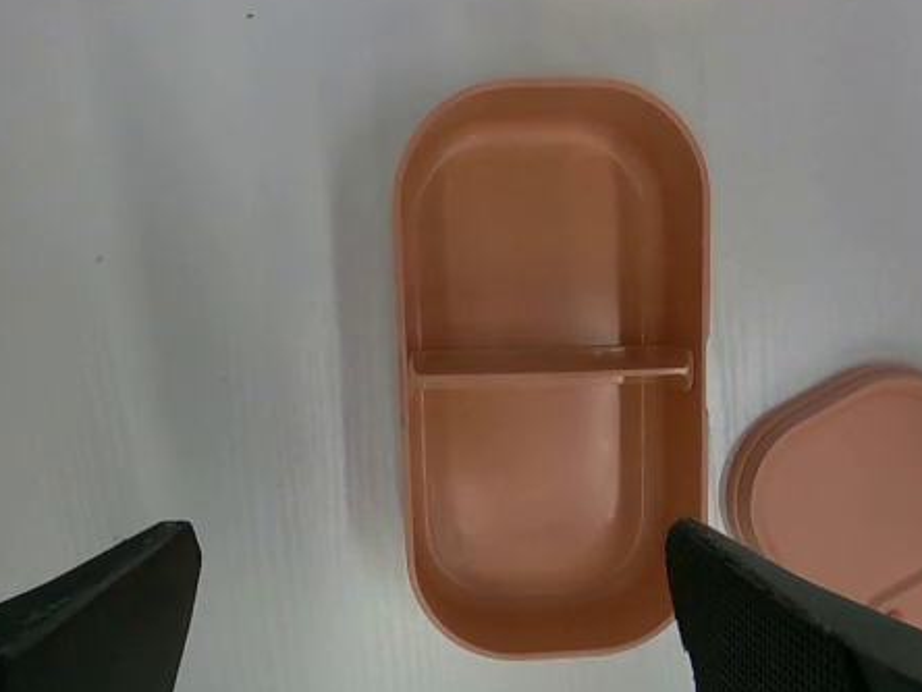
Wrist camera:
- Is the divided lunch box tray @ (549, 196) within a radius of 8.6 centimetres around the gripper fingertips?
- no
